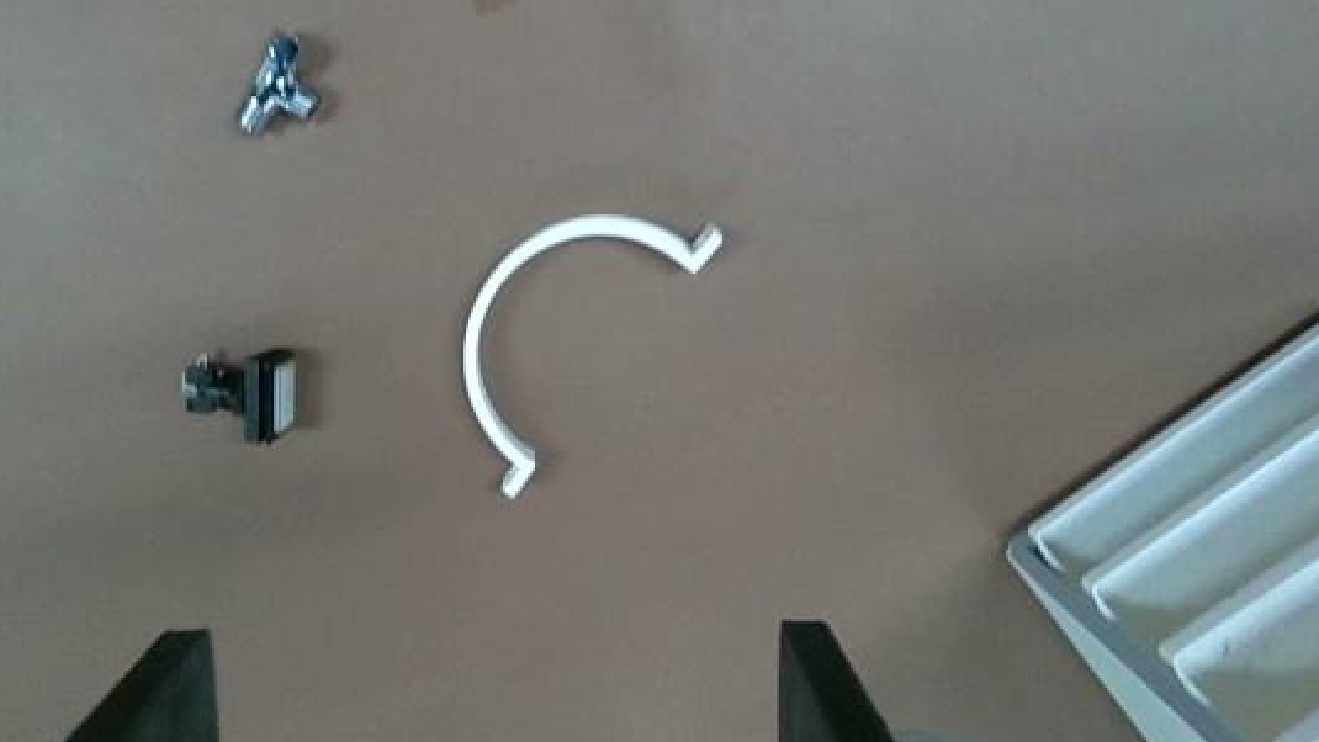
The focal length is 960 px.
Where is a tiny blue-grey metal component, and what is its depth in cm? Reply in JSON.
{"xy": [277, 89], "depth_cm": 52.8}
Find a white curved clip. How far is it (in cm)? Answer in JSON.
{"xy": [689, 255], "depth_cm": 54.7}
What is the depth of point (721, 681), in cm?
60.9
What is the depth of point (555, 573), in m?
0.594
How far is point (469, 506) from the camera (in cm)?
58.5
